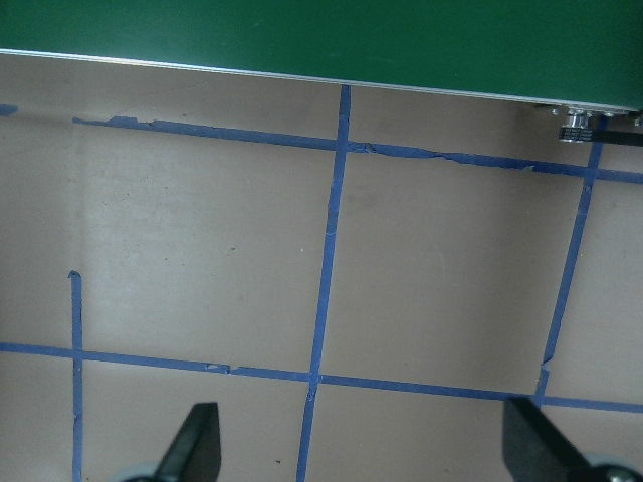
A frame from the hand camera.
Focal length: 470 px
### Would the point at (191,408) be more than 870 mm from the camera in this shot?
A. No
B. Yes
A.

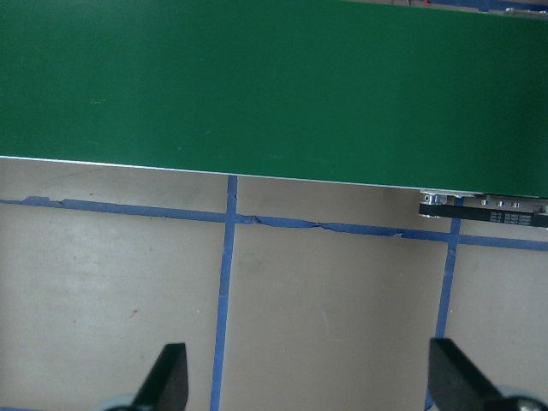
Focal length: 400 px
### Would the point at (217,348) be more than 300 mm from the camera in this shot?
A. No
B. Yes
B.

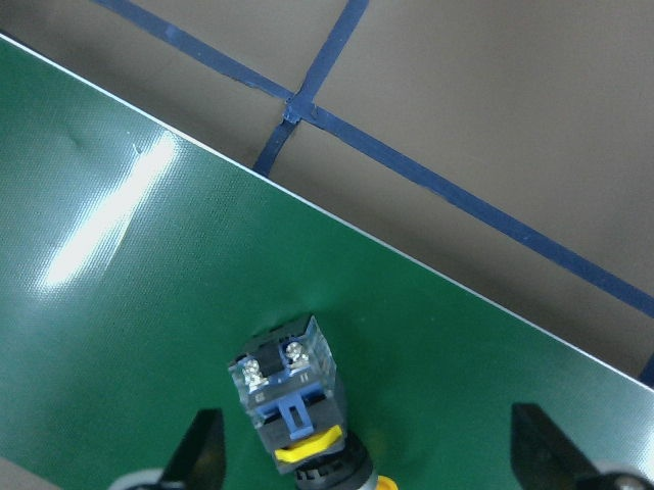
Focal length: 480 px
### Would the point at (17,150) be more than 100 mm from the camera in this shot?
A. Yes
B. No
A.

